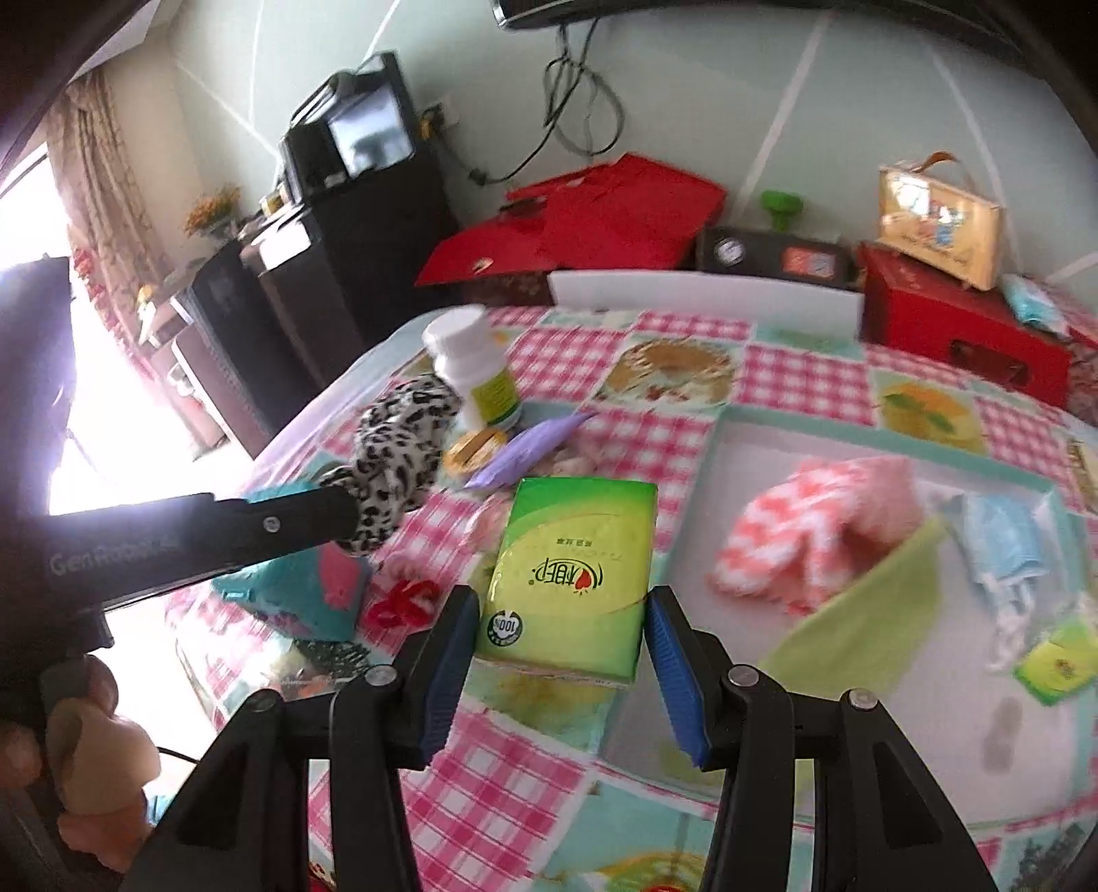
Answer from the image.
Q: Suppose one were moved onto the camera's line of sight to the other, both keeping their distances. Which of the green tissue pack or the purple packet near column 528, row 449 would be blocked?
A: The purple packet
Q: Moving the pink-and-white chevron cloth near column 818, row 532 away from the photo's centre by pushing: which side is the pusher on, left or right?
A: Left
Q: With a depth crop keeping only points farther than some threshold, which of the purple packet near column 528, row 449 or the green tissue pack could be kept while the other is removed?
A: The purple packet
